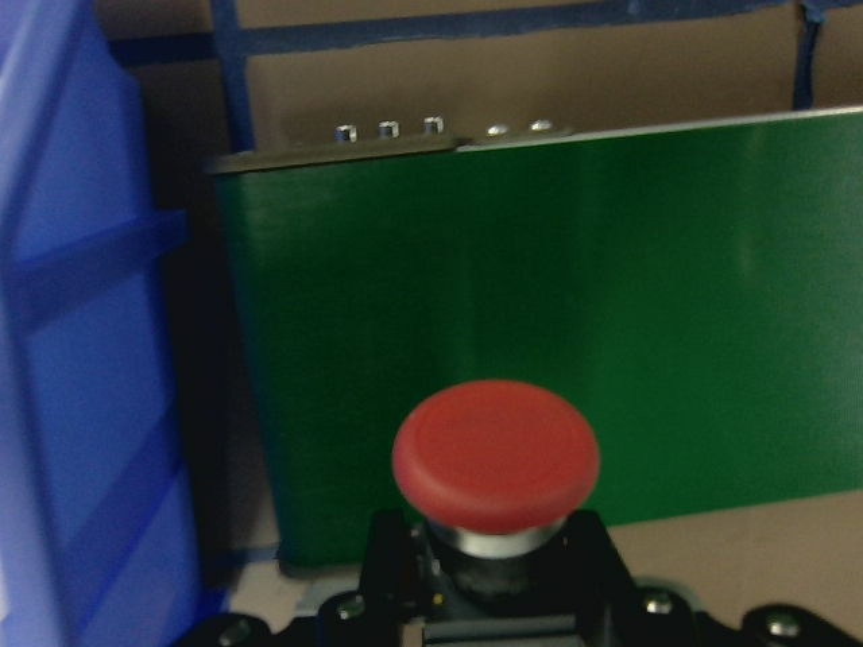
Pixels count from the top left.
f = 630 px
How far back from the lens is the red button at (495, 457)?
About 5.2 inches.
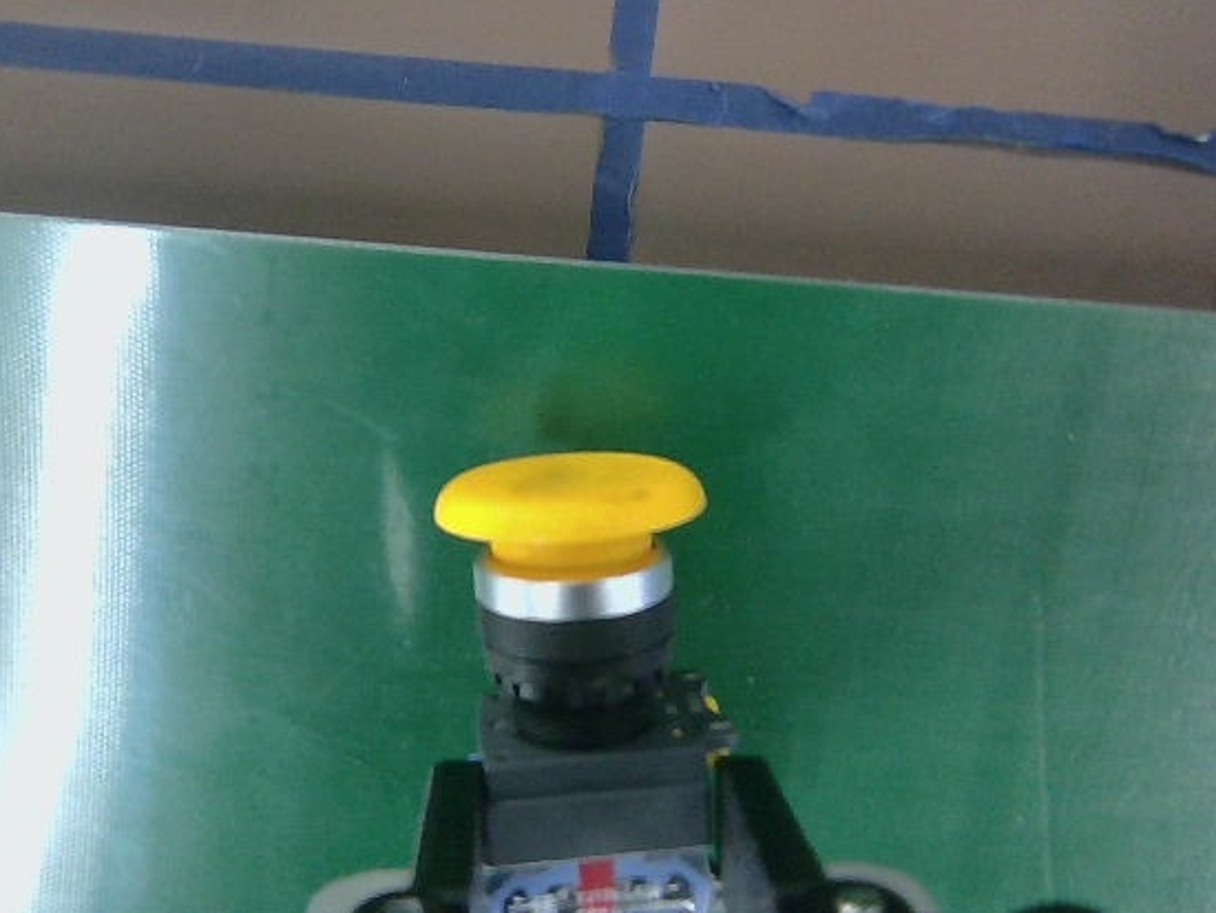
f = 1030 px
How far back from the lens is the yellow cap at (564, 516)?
About 5.8 inches.
